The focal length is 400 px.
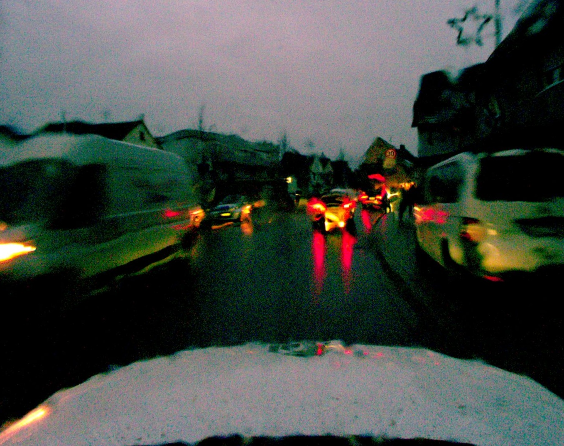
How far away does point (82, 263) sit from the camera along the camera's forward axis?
4.99 meters

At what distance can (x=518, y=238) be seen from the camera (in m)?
4.80

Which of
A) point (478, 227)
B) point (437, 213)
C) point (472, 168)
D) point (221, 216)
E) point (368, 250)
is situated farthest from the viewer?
point (221, 216)

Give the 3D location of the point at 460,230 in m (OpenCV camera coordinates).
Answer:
(2.27, 0.08, 5.08)

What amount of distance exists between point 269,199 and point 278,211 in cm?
620

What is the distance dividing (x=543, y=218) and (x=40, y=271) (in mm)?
5692

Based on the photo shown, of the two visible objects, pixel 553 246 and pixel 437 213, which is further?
pixel 437 213

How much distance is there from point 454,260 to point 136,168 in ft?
16.2

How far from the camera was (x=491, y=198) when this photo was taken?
16.0 feet

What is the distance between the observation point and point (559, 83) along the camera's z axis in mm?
12627

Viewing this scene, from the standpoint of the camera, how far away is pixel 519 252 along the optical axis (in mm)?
4790

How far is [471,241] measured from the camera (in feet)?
16.3

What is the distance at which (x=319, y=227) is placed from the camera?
1757 cm

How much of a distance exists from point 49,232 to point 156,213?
8.43 ft

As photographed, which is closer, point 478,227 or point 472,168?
point 478,227

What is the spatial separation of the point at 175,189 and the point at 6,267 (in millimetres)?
4046

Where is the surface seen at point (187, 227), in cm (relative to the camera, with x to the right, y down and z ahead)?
(-198, 8, 863)

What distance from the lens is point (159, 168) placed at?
290 inches

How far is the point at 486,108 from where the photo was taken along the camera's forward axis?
19170mm

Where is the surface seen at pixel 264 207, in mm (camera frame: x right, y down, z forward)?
(-1640, -1493, 38486)

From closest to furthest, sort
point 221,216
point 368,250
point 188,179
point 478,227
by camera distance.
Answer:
point 478,227
point 188,179
point 368,250
point 221,216

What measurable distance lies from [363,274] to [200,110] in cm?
1624

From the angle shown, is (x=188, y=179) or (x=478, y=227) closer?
(x=478, y=227)
